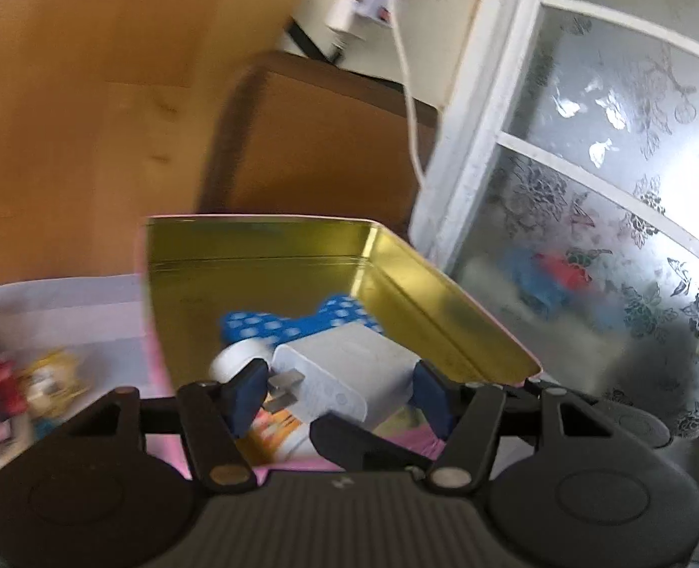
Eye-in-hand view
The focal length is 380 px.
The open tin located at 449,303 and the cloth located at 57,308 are 412 mm apart.
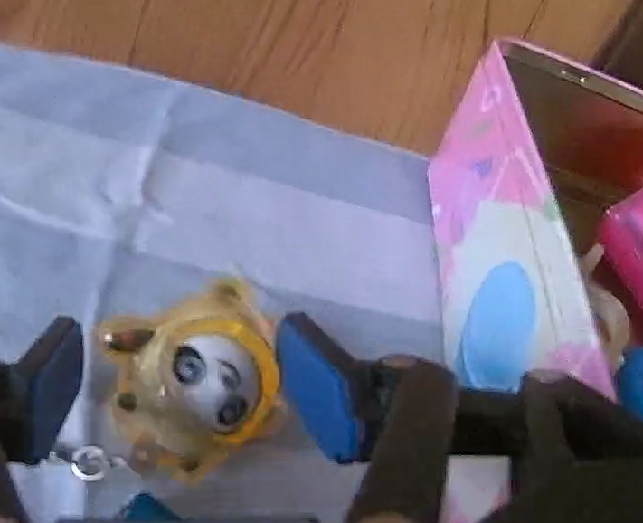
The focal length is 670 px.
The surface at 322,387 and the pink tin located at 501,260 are 100 mm apart.
